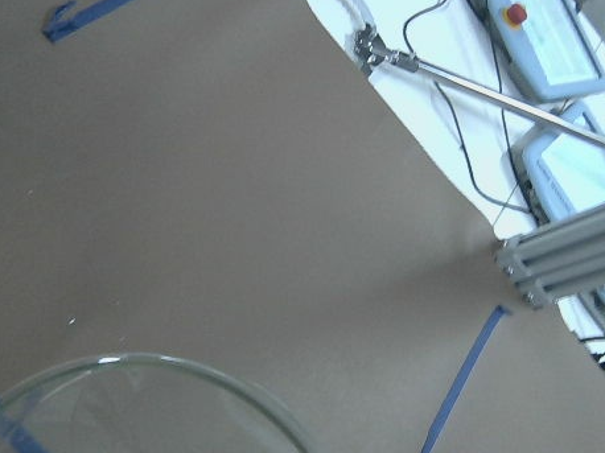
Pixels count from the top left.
Quick one: depth of the spot at [233, 173]?
[A] 20.5 cm
[B] 45.2 cm
[B] 45.2 cm
Which of the two, the spot at [518, 444] or the spot at [279, 324], is further from the camera?
[A] the spot at [279, 324]
[B] the spot at [518, 444]
[B] the spot at [518, 444]
depth of the spot at [521, 44]
[A] 87.5 cm
[B] 186.6 cm
[A] 87.5 cm
Which one is farther, camera-wise: the spot at [60, 140] or the spot at [522, 95]?
[A] the spot at [60, 140]
[B] the spot at [522, 95]
[B] the spot at [522, 95]
the depth at the spot at [79, 114]?
[A] 40.8 cm
[B] 84.9 cm
[C] 19.7 cm
[A] 40.8 cm
Using depth, how far is the spot at [60, 140] from the spot at [279, 324]?
[A] 34.2 cm
[B] 9.0 cm
[C] 17.5 cm
[C] 17.5 cm
